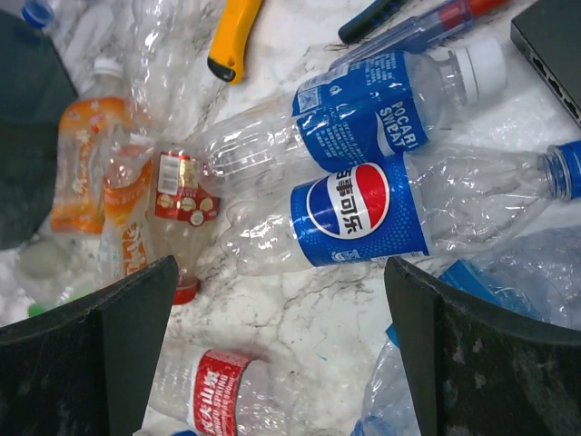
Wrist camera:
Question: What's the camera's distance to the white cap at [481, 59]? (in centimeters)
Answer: 18.4 centimeters.

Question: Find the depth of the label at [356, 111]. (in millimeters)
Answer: 201 millimeters.

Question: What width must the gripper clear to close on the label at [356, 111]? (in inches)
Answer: 2.6 inches.

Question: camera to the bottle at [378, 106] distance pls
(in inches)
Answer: 7.7 inches.

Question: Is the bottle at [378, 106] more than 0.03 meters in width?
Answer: Yes.

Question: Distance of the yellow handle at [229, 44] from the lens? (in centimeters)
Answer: 29.6 centimeters.

